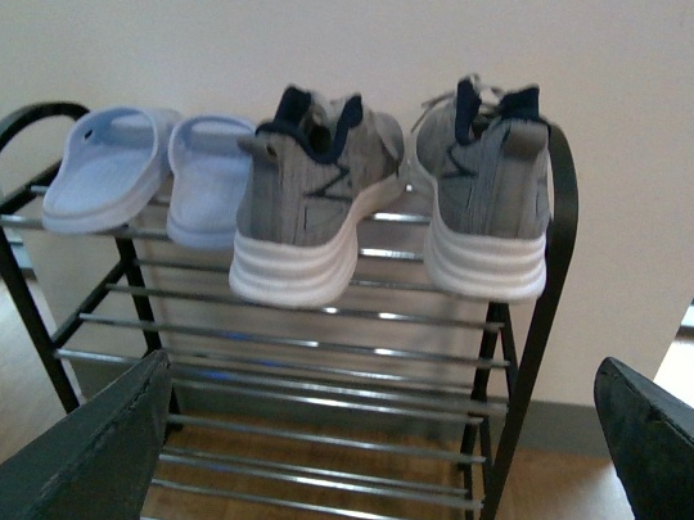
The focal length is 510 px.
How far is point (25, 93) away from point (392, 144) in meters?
0.41

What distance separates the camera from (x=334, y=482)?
0.77m

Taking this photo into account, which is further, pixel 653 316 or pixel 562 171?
pixel 653 316

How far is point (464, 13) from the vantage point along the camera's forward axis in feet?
1.46

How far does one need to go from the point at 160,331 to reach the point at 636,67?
2.164 feet

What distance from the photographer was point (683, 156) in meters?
0.49

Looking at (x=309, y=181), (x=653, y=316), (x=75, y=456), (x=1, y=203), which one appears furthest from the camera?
(x=653, y=316)

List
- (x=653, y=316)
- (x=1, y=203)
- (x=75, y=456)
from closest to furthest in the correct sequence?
(x=75, y=456)
(x=1, y=203)
(x=653, y=316)

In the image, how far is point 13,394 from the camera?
1.01 m

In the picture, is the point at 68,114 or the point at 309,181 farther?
the point at 68,114

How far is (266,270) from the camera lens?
0.32 meters

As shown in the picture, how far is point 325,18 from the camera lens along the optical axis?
461 mm

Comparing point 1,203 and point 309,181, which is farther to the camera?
point 1,203

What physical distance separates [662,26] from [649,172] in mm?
134

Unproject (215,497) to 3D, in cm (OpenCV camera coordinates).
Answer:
(-19.8, 35.7, 76.6)

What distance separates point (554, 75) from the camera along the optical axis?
1.523 feet

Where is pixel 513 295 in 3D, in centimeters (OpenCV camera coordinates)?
(9.9, 2.1, 30.6)

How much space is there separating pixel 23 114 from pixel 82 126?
1.85 inches

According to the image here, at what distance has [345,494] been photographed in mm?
768

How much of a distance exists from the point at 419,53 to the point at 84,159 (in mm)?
319

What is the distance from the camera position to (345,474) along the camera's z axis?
0.76 m

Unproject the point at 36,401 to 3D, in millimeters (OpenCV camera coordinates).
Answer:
(-608, 277, 991)
